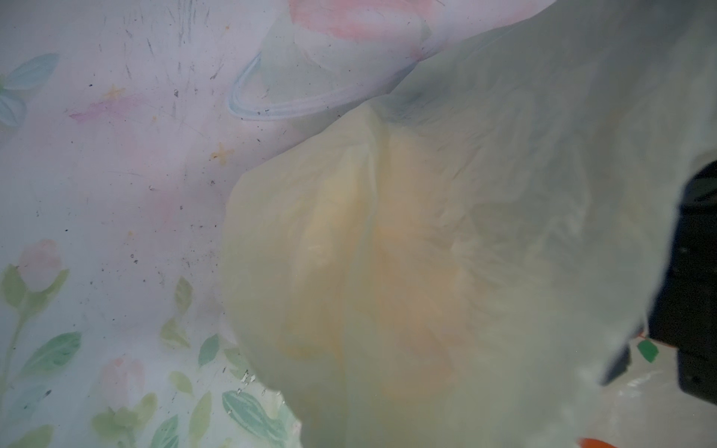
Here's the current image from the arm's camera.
Let me know the depth of the spot at pixel column 335, row 117. Answer in centimetres.

26.5 cm or so.

Is the spot at pixel column 142, row 103 in excess of 40 cm from the lens? Return a boolean.

False

How far does the spot at pixel column 164, row 422 lie from the point of view of this shot in centimetres?

The depth is 21.6 cm.

Tell me the distance from the viewpoint to the spot at pixel column 68, row 214. Answer in centimetres.

Roughly 24.1 cm from the viewpoint.

From where this photo was taken, how far away is the spot at pixel column 320, row 71 in centimetres?

The camera is 27.4 cm from the spot at pixel column 320, row 71.

i need the depth for the spot at pixel column 55, row 326
Answer in centimetres.

22.5 cm or so.

